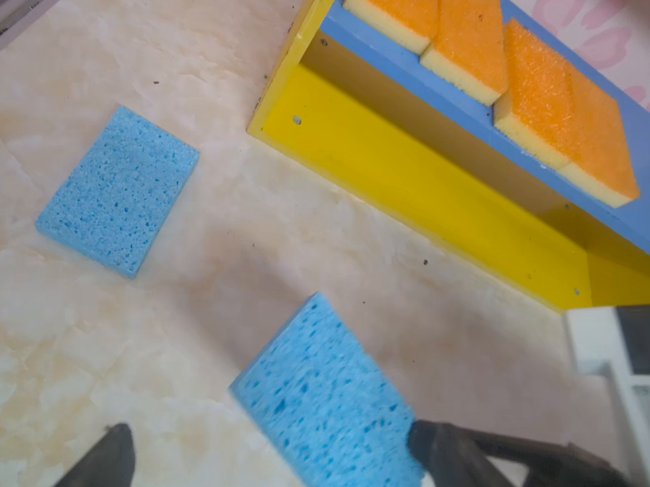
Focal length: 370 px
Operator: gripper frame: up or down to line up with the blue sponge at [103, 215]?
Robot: down
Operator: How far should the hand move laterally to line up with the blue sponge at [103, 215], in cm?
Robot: left: 13.0
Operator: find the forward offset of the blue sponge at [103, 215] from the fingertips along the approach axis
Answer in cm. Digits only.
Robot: 19.7
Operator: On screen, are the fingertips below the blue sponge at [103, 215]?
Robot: yes
